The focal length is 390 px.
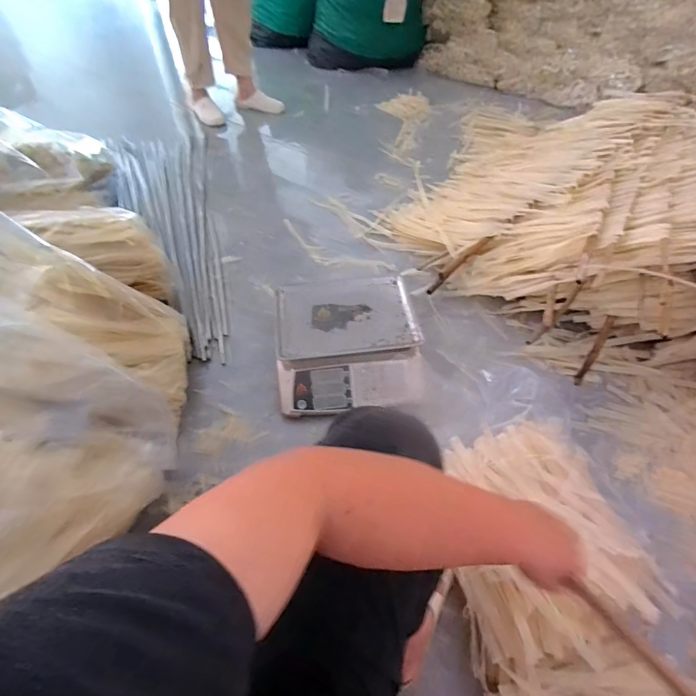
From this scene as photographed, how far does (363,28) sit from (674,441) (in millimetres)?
2250

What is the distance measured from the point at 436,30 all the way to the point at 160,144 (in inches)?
63.12

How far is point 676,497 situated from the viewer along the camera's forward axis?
2.623ft

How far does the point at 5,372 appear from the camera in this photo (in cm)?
63.7

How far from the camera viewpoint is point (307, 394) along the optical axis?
88.9 centimetres

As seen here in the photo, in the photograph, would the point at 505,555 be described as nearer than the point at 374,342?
Yes

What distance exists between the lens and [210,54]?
1654 millimetres

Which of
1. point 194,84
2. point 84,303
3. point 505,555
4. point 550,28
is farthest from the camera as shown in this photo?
point 550,28

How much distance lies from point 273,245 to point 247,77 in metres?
1.15

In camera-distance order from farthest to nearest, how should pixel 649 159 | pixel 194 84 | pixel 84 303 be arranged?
pixel 194 84 → pixel 649 159 → pixel 84 303

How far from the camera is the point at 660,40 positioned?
67.82 inches

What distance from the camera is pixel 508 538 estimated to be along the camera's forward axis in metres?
0.36

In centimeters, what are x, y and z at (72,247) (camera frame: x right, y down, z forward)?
(-64.1, -23.4, 91.1)

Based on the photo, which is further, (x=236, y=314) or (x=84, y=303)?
(x=236, y=314)

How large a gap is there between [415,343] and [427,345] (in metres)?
0.11

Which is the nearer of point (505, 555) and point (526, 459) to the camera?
point (505, 555)

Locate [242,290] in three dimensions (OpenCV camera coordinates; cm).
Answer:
(-30.1, -16.4, 111.7)

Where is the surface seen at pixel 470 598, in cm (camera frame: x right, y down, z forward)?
(19.9, 40.7, 63.8)

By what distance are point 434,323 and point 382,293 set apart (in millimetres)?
184

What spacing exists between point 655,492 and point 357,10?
2.38 meters

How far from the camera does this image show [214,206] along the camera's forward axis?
4.627ft

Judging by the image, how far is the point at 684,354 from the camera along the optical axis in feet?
3.07

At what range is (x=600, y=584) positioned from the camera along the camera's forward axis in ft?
1.99
